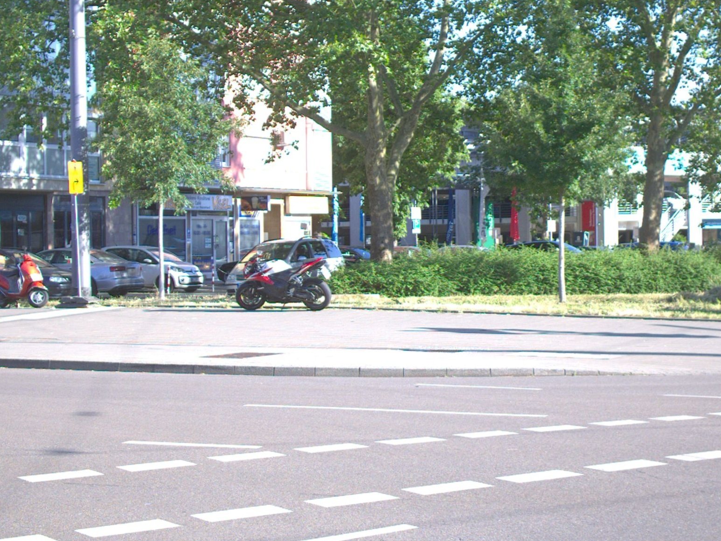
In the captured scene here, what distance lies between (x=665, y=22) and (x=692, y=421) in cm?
3445

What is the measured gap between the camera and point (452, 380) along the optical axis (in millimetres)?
17328

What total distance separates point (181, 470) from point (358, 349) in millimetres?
11212

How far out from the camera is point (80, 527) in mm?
8457

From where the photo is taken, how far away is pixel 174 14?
4171 cm

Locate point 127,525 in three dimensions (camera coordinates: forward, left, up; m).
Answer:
(8.48, 1.23, -1.34)

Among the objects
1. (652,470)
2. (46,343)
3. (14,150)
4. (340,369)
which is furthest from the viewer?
(14,150)

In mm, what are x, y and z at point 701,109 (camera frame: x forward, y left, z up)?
(45503, -9718, 4556)

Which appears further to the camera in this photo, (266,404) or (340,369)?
(340,369)

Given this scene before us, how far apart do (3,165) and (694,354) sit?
31487mm

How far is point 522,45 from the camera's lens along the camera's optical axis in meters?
49.6

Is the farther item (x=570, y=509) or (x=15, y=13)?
(x=15, y=13)

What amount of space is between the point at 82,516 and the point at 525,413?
18.0 feet

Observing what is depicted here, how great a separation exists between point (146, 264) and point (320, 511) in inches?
1472

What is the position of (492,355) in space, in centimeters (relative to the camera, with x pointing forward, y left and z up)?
(2047, -169, -108)

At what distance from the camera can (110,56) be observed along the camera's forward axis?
39.5 meters

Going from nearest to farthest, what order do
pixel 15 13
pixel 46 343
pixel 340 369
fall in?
pixel 340 369 < pixel 46 343 < pixel 15 13

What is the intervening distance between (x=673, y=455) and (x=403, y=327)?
15.0 meters

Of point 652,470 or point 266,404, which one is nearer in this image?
point 652,470

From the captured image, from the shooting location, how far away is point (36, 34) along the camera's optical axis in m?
38.0

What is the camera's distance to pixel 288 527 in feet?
27.5

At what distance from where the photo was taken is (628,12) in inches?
1829

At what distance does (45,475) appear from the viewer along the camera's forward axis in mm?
10166
